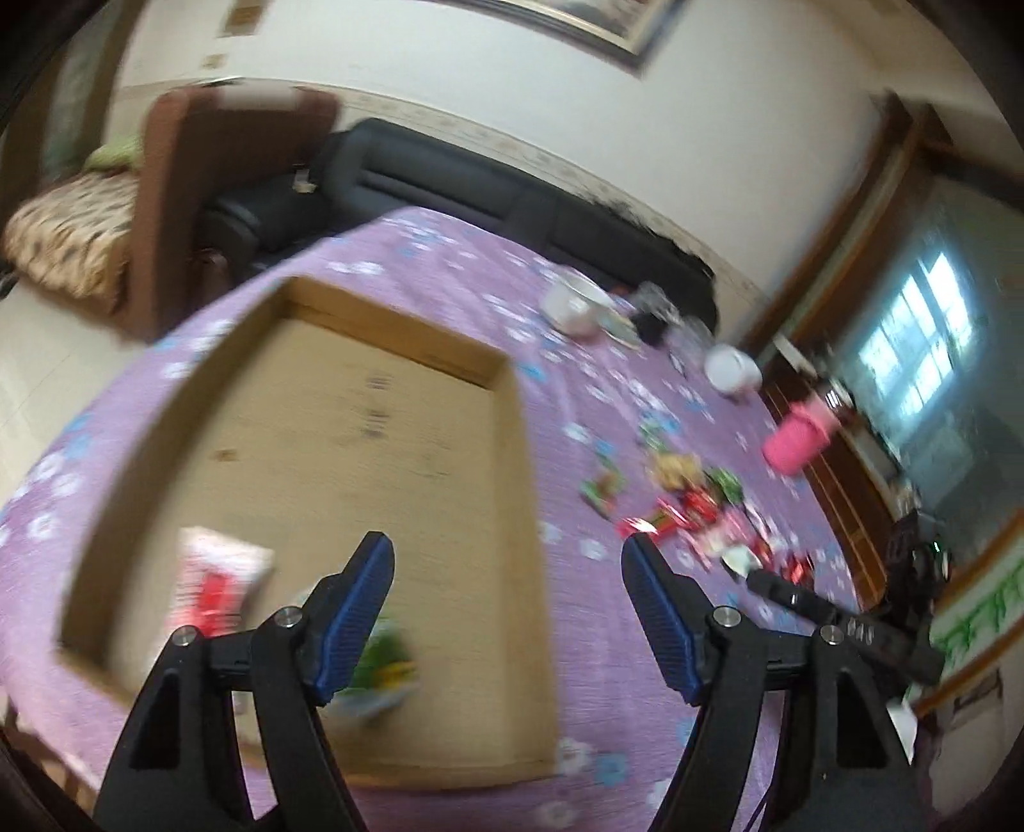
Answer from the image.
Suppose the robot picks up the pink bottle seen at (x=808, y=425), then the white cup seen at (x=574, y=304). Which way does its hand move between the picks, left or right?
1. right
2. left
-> 2
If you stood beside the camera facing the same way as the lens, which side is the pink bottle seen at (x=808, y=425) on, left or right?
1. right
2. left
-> 1
